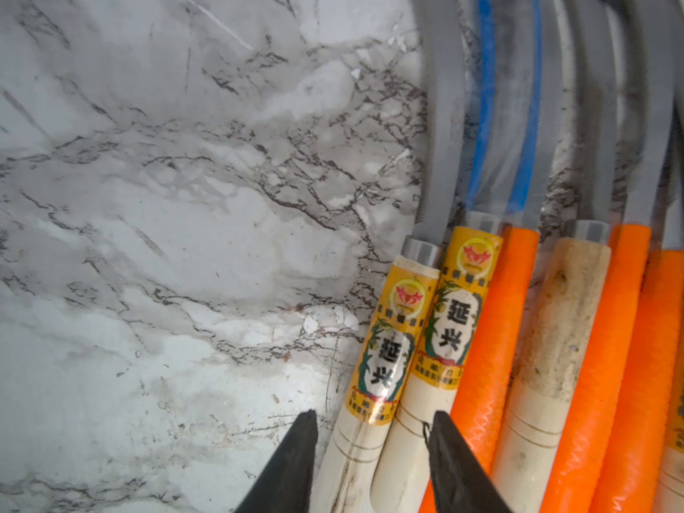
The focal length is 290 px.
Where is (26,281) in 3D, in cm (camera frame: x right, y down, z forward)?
(-14.6, 1.1, 14.7)

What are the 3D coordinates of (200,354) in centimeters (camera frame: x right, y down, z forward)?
(-6.8, 4.5, 14.6)

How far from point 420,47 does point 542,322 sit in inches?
4.87

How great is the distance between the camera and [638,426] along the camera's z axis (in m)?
0.12

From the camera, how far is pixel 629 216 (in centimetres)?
11.9

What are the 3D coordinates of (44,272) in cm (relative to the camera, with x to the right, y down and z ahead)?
(-13.7, 0.7, 14.6)

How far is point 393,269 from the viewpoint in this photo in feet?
0.39

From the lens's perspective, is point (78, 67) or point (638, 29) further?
point (78, 67)

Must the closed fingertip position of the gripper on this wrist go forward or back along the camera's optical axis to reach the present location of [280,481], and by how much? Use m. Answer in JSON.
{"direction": "back", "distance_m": 0.027}

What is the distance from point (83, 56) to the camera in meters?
0.13

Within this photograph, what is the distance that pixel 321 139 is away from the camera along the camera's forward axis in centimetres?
12.9

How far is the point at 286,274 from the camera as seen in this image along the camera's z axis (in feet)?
0.45

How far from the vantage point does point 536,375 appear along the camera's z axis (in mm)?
119

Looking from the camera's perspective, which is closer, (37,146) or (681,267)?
(681,267)

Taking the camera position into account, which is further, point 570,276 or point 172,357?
point 172,357

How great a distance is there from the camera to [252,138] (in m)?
0.13

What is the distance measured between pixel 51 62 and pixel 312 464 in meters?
0.18

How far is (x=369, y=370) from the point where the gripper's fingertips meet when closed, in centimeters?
2.8

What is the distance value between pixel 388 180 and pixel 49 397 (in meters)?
0.19

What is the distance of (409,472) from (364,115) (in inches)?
5.80

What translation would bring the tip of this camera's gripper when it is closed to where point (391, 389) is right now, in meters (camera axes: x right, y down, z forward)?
(0.013, 0.001, 0.026)

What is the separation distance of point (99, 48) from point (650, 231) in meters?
0.25

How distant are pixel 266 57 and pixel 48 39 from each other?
9.0 cm

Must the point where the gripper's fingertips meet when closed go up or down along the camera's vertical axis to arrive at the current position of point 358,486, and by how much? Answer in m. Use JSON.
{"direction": "down", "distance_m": 0.045}

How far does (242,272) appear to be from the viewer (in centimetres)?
13.9
